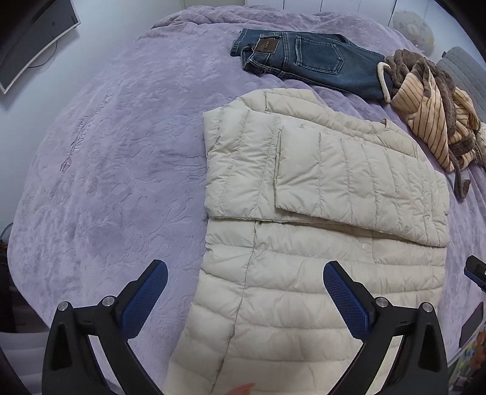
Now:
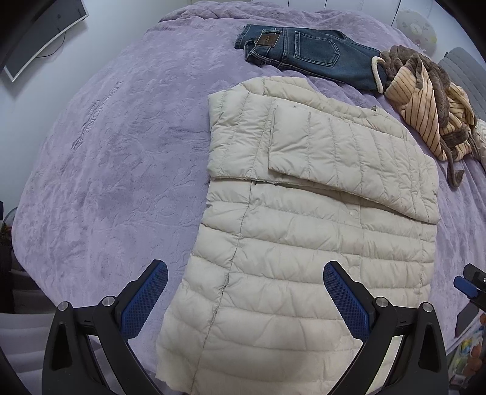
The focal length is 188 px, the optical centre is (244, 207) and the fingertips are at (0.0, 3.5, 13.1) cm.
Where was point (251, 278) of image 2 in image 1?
[259, 328]
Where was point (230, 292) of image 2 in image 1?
[237, 343]
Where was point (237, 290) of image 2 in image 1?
[244, 341]
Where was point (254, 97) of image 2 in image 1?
[255, 116]
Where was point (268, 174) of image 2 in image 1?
[275, 213]
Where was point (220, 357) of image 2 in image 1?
out of view
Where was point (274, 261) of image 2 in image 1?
[283, 310]
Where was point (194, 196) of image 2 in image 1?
[192, 235]
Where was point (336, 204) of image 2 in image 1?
[349, 240]
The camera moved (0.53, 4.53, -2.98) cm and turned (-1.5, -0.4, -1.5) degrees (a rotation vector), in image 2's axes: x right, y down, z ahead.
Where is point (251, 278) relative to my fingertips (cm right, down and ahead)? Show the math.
Same point in image 1: (259, 328)
Lens distortion: too large to triangulate
Depth by eye ≈ 20.1 cm
Right of the camera ≈ 0.8 cm
Down from the camera ≈ 7.9 cm
From the fingertips = (right, down, depth) - fingertips = (0.8, 7.9, 20.1) - (0.0, 3.5, 13.1) = (0.8, 4.4, 7.0) cm
If I closed now, would that point be between the fingertips? no
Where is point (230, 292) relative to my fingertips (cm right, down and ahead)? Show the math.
Same point in image 1: (237, 343)
Lens distortion: too large to triangulate
Depth by eye ≈ 19.5 cm
Right of the camera ≈ -1.5 cm
Down from the camera ≈ 9.4 cm
From the fingertips = (right, down, depth) - fingertips = (-1.5, 9.4, 19.5) - (0.0, 3.5, 13.1) = (-1.5, 5.9, 6.4) cm
If I closed now, would that point be between the fingertips? no
